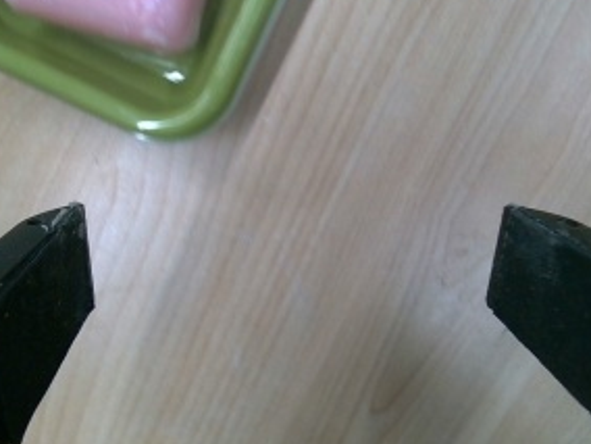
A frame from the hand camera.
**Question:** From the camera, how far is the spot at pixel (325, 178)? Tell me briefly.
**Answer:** The depth of the spot at pixel (325, 178) is 0.16 meters.

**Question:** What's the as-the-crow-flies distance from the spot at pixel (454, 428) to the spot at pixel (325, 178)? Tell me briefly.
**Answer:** The spot at pixel (454, 428) and the spot at pixel (325, 178) are 0.12 meters apart.

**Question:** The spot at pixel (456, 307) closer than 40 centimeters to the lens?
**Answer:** Yes.

